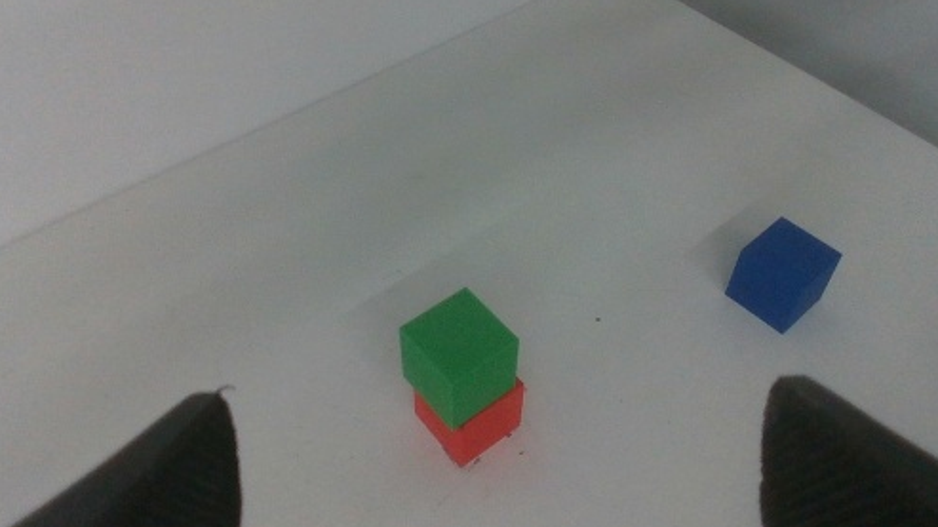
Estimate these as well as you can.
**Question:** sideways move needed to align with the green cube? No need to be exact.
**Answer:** Left: 1 centimeter.

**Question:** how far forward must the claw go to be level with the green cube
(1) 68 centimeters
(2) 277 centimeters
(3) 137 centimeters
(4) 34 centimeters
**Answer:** (4) 34 centimeters

